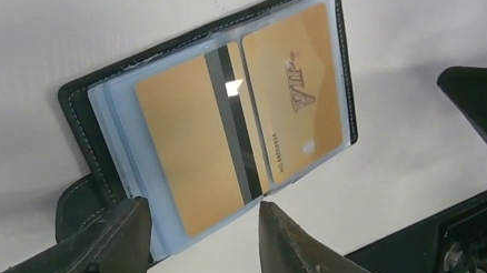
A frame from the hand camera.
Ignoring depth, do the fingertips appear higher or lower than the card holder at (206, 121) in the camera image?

lower

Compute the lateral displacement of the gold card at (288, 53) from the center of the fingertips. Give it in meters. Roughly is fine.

0.04 right

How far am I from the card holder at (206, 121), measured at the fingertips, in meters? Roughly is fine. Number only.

0.07

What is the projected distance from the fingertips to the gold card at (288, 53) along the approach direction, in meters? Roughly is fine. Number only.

0.10

